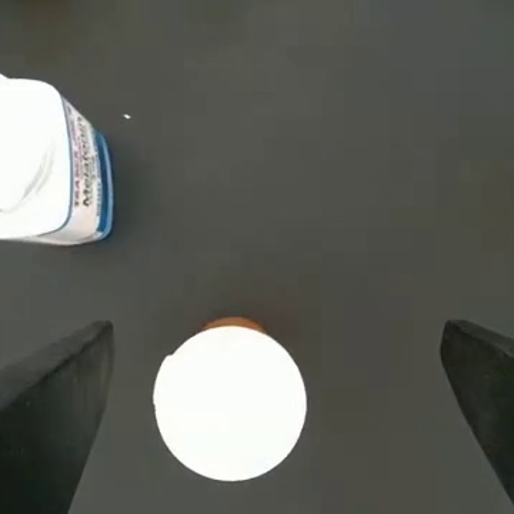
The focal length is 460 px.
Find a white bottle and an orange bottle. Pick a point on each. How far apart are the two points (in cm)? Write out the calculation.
White bottle: pixel (2, 154), depth ≈ 11.8 cm
Orange bottle: pixel (230, 404), depth ≈ 13.4 cm
Gap across the image ≈ 9.0 cm
Depth gap = 13.4 - 11.8 = 1.6 cm
Straight-line distance = sqrt(gap across the image^2 + depth gap^2) = sqrt(9.0^2 + 1.6^2) = 9.1 cm
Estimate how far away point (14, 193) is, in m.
0.119
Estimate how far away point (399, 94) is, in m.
0.202
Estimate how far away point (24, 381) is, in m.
0.074
